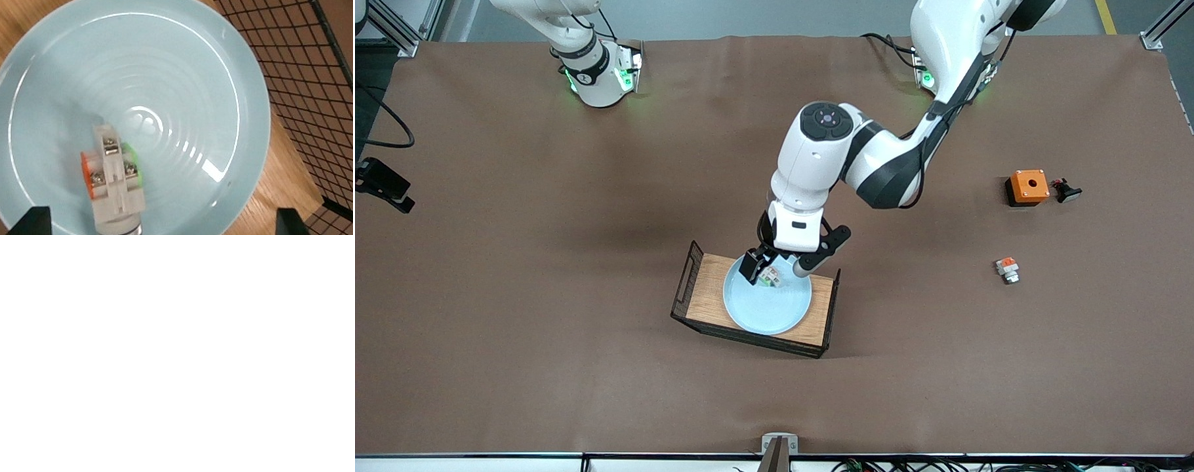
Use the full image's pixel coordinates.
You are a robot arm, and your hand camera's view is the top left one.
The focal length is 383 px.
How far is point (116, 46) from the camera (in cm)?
23.9
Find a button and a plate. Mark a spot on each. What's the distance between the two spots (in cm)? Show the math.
Button: at (114, 184), depth ≈ 21.3 cm
Plate: at (165, 71), depth ≈ 25.3 cm
Difference across the image ≈ 7.0 cm
Depth difference = 25.3 − 21.3 = 4.0 cm
Straight-line distance = √(difference across the image² + depth difference²) = √(7.0² + 4.0²) = 8.1 cm
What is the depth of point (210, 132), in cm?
26.9
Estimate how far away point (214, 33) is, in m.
0.253
